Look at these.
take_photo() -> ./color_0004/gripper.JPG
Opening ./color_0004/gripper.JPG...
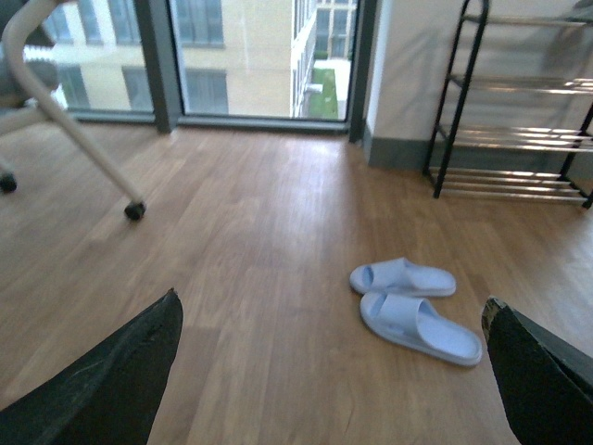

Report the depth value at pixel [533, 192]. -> 127.1cm
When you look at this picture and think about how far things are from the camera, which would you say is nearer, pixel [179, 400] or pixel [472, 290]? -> pixel [179, 400]
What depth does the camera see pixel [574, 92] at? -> 117.9cm
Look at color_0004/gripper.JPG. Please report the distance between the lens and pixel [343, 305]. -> 79.3cm
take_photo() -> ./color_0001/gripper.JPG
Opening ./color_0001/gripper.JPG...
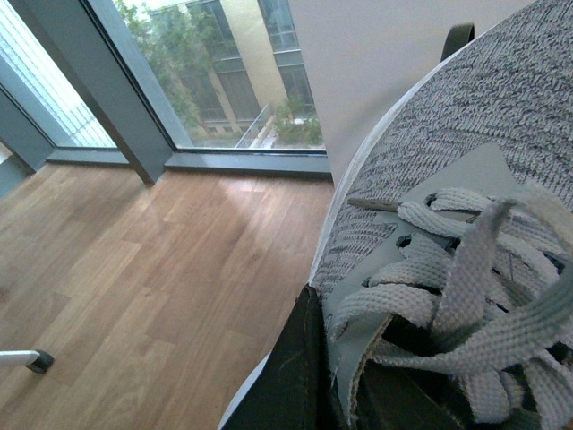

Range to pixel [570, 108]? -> 9.1cm
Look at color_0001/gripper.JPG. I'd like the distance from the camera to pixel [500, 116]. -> 9.7cm
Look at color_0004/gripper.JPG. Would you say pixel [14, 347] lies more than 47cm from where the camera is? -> yes
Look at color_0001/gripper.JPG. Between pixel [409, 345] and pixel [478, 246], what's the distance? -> 2.3cm
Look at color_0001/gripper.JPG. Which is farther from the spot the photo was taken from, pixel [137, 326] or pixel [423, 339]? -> pixel [137, 326]
